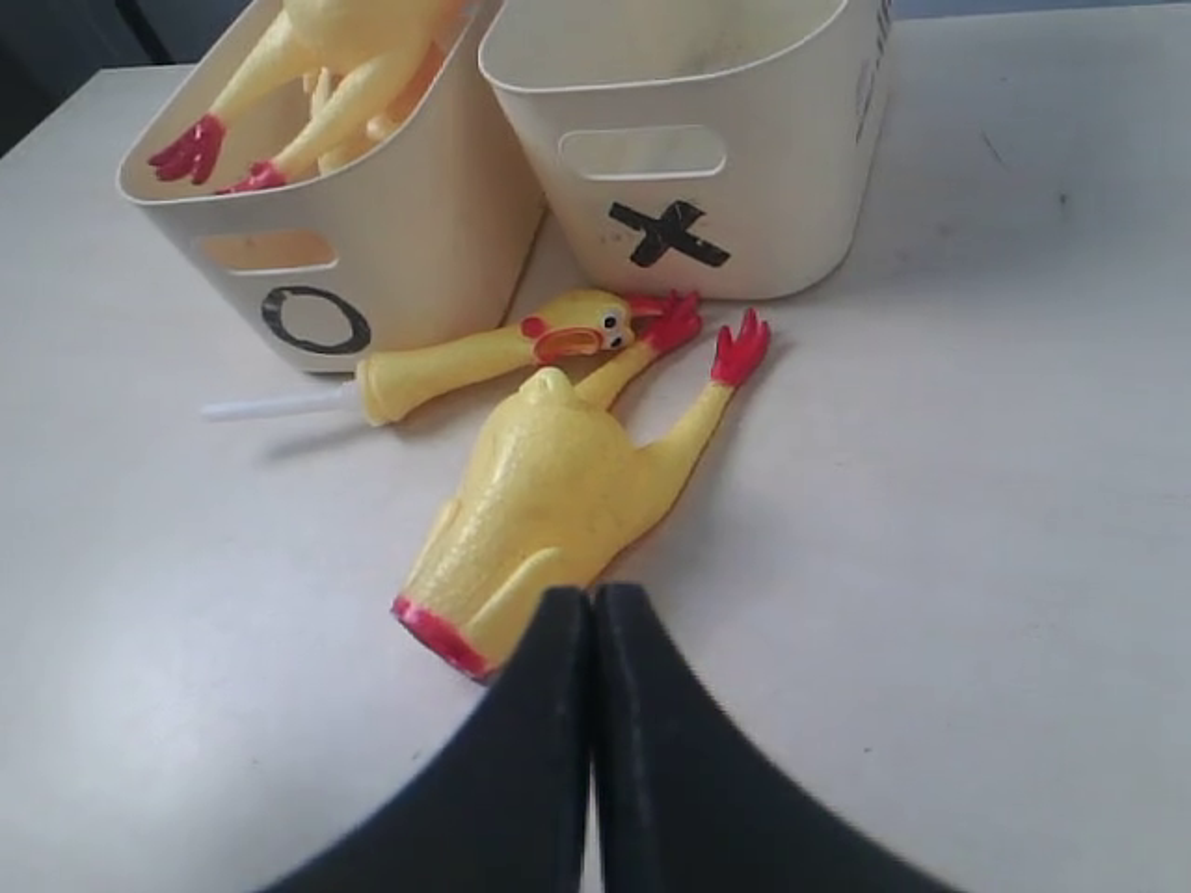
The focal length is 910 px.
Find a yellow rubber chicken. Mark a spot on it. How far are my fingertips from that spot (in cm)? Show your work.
Where the fingertips would meet: pixel (588, 650), depth ≈ 12.0 cm
Yellow rubber chicken: pixel (561, 492), depth ≈ 36.6 cm
Ahead = object depth − fingertip depth = 36.6 − 12.0 = 24.6 cm
Right of the fingertips ≈ -1.2 cm
Down from the fingertips ≈ 0.2 cm
Total distance = √(ahead² + right² + down²) = √(24.6² + (-1.2)² + 0.2²) = 24.6 cm
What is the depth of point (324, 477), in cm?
49.7
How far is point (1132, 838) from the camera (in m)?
0.29
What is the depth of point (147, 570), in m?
0.49
